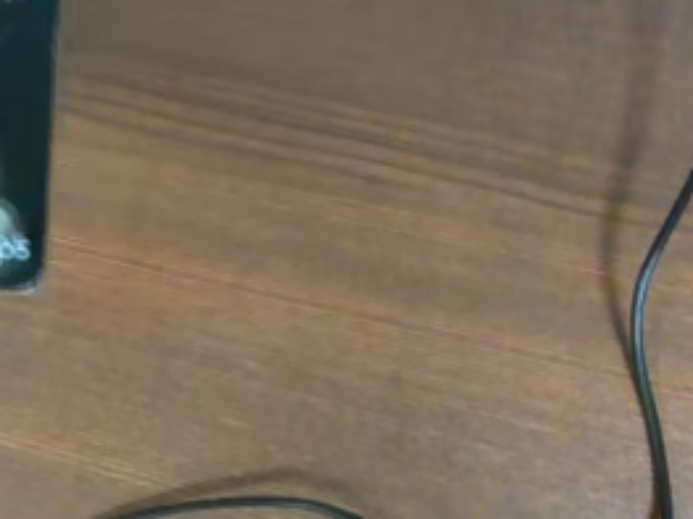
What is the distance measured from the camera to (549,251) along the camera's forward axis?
1.412ft

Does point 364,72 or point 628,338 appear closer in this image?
point 628,338

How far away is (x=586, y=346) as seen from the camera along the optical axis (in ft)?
1.375

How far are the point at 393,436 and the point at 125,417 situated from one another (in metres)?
0.126

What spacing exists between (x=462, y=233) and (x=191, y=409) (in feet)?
0.508

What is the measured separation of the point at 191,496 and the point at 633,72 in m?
0.297

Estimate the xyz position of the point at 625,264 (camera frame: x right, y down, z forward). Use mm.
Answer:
(125, 3, 431)

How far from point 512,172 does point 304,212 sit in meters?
0.101

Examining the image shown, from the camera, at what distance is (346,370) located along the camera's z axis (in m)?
0.411

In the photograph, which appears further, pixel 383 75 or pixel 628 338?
pixel 383 75

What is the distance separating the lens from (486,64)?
457 millimetres

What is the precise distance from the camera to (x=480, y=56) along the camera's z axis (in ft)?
1.501

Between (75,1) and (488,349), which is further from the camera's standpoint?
(75,1)

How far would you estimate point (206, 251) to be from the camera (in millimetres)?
423

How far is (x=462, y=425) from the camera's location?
407mm

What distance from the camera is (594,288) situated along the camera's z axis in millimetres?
427

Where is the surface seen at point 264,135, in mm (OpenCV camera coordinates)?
(-43, -63, 442)

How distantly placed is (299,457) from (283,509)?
0.025 metres

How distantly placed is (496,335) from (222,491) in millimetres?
146

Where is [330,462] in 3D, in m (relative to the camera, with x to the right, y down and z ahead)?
(-0.008, 0.093, 0.399)

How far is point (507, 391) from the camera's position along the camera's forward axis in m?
0.412
